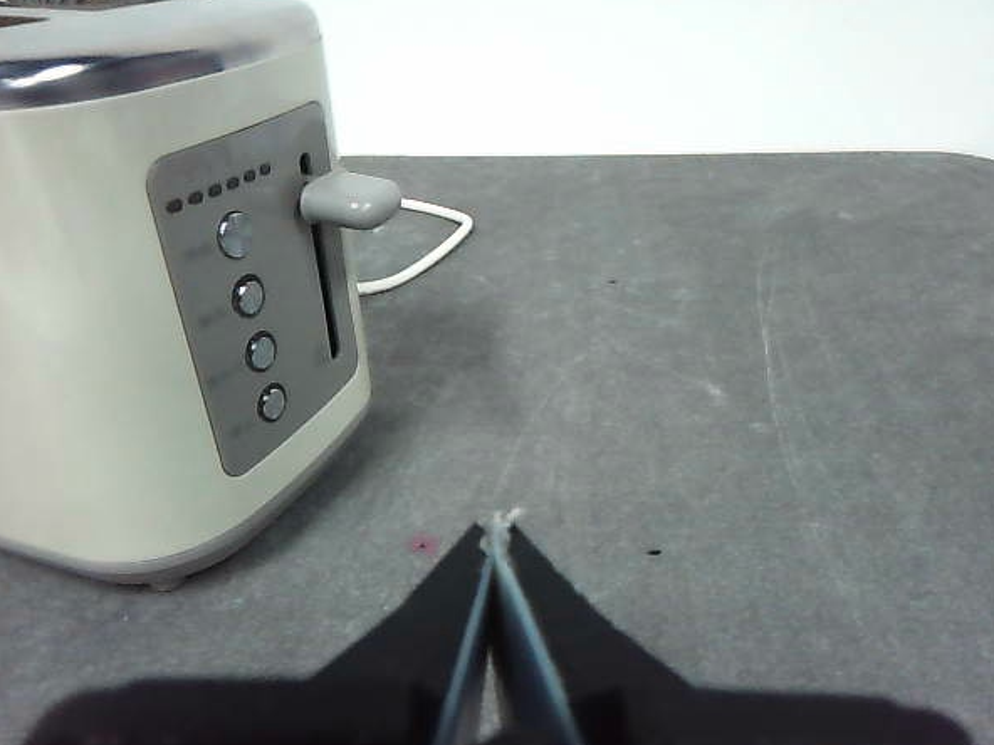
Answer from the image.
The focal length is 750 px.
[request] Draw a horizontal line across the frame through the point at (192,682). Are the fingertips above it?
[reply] Yes
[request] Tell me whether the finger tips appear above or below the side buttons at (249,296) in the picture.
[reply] Below
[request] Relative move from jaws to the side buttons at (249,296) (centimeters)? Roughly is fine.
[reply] Left 8 cm, then up 1 cm, then forward 12 cm
